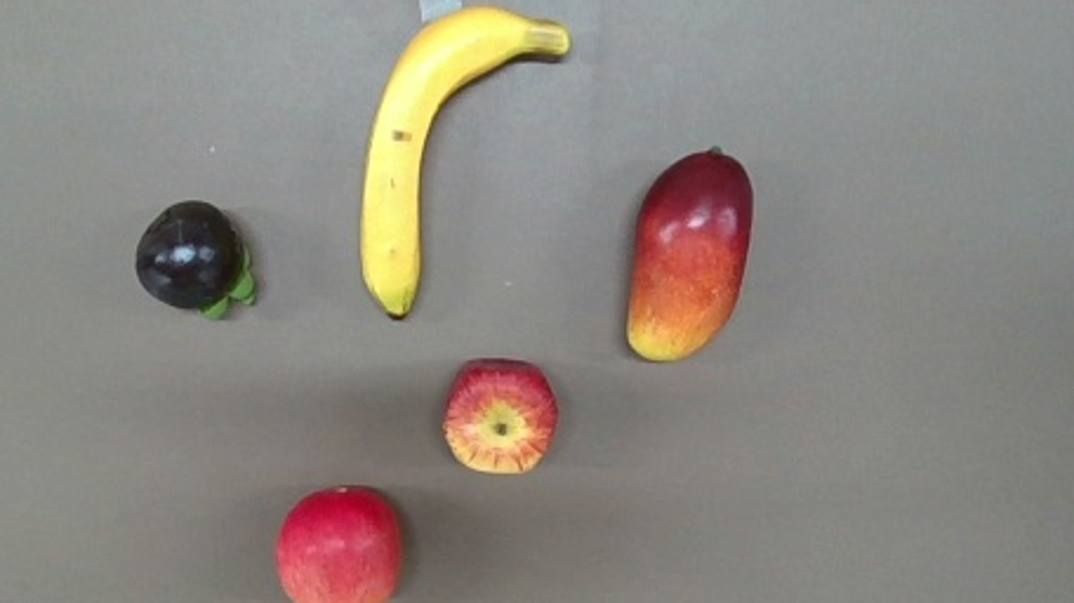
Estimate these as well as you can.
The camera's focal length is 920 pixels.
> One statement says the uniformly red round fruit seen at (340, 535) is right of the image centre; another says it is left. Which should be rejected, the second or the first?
the first
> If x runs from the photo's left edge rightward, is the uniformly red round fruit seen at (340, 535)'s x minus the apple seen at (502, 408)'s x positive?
no
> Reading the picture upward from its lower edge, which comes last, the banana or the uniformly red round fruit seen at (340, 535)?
the banana
